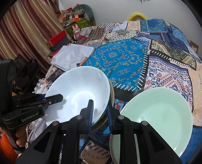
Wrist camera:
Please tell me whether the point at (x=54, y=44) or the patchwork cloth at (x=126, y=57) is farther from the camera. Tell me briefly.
Farther: the point at (x=54, y=44)
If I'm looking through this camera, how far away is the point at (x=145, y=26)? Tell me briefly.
45.7 cm.
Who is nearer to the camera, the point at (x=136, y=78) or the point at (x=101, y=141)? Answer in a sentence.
It's the point at (x=101, y=141).
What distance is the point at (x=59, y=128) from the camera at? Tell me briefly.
6.1 cm.
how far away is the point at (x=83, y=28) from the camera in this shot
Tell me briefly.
Maybe 75.7 cm.
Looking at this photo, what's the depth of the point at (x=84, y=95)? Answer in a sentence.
The point at (x=84, y=95) sits about 16.4 cm away.
